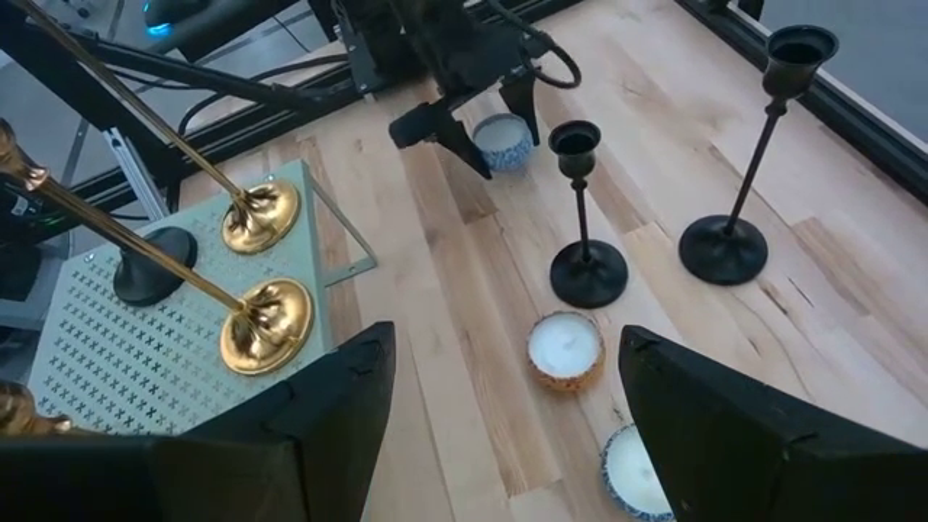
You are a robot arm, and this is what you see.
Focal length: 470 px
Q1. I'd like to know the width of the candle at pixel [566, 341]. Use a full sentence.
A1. A grasp on the candle at pixel [566, 341] requires a jaw opening of about 5.7 cm.

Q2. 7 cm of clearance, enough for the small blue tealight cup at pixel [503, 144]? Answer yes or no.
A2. Yes

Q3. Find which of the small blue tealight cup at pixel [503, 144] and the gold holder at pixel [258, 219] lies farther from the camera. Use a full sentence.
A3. In this photo, of the small blue tealight cup at pixel [503, 144] and the gold holder at pixel [258, 219], the more distant one is the small blue tealight cup.

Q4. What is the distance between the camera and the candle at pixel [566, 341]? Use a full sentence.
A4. The camera sees the candle at pixel [566, 341] at a depth of 36.8 cm.

